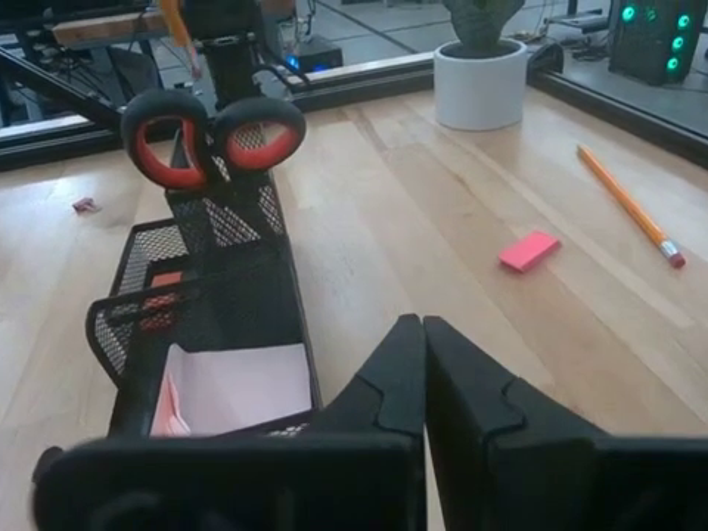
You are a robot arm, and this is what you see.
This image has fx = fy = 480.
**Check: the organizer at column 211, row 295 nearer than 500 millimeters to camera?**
yes

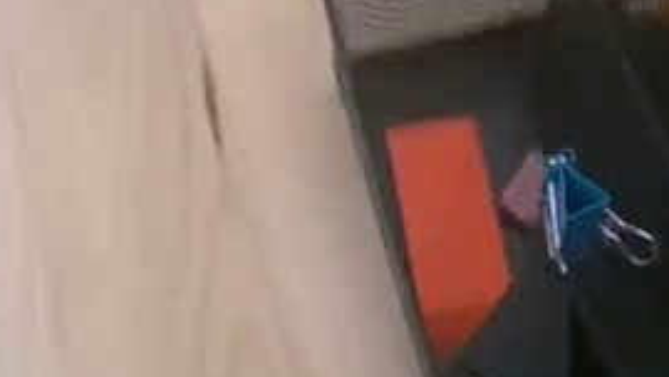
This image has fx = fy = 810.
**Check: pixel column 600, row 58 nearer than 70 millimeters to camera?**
no

